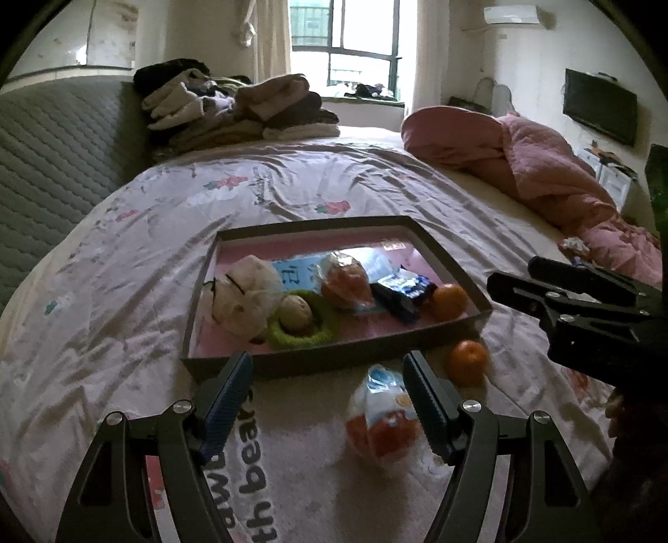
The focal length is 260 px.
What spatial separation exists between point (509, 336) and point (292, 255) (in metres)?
0.294

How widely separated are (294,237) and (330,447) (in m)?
0.292

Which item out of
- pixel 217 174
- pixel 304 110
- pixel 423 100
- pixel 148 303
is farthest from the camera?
pixel 423 100

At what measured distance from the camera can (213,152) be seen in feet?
2.623

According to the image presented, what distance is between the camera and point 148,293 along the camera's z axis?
27.8 centimetres

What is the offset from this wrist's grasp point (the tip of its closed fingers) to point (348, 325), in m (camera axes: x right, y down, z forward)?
(0.018, 0.004, 0.122)

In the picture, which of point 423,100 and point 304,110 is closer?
point 304,110

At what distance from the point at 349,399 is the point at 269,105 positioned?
122.8 cm

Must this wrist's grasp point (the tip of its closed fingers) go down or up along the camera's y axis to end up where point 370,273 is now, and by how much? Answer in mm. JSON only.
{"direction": "up", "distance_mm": 51}

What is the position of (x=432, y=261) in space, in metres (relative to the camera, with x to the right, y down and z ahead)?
(0.140, -0.034, 0.332)

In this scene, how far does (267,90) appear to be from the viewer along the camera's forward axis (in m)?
0.919

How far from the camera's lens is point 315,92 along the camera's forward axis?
3.228ft

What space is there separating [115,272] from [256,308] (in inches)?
11.39

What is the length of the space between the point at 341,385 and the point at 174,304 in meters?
0.216

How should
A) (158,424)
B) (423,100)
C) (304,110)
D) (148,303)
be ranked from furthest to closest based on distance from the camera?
(423,100)
(304,110)
(148,303)
(158,424)

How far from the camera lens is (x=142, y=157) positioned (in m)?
0.866

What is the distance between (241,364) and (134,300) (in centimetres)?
27.3

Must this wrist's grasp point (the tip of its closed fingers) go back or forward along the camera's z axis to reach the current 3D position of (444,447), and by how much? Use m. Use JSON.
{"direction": "back", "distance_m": 0.065}

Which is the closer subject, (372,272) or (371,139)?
(372,272)

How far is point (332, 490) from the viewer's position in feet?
0.450

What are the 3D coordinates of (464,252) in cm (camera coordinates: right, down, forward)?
(21.4, -5.4, 37.0)

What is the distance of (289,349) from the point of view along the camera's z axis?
19.2cm

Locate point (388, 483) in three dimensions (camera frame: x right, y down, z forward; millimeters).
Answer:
(41, 140, 140)

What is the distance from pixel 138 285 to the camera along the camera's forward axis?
0.287 meters

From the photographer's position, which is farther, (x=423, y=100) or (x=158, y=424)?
(x=423, y=100)

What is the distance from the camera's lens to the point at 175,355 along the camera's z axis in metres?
0.218

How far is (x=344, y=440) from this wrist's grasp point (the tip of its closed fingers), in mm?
88
